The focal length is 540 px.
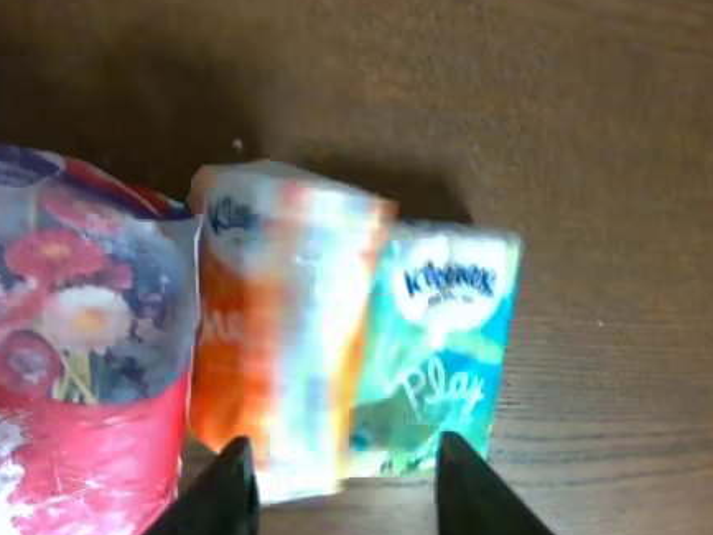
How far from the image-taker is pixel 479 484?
0.070 metres

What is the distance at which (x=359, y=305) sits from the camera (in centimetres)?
12.7

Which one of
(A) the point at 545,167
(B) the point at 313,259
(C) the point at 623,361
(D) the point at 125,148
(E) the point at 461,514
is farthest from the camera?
(C) the point at 623,361

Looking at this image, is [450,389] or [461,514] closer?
[461,514]

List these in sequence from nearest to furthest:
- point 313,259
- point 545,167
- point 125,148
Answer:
point 313,259, point 125,148, point 545,167

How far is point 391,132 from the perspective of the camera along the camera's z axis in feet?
0.548

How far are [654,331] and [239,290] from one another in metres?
0.176

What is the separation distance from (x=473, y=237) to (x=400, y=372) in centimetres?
4.3

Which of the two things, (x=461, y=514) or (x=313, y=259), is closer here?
(x=461, y=514)

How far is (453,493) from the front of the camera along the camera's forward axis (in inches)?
2.84

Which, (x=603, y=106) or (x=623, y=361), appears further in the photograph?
(x=623, y=361)

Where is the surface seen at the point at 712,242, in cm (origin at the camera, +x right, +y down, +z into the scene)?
(14.3, -1.0, 21.5)

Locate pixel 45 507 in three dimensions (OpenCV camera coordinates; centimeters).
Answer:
(-6.0, 4.6, 10.1)

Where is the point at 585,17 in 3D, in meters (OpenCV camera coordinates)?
(0.076, -0.084, 0.179)

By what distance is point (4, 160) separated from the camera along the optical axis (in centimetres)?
9.5

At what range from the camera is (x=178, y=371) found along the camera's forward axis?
0.111 metres

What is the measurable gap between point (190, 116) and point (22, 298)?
0.074m

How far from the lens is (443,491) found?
0.238ft

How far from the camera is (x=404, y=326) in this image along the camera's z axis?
5.71 inches

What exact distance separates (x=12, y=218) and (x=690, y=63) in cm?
21.9

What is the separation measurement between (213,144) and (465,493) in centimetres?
11.8

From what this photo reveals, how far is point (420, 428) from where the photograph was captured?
153 millimetres
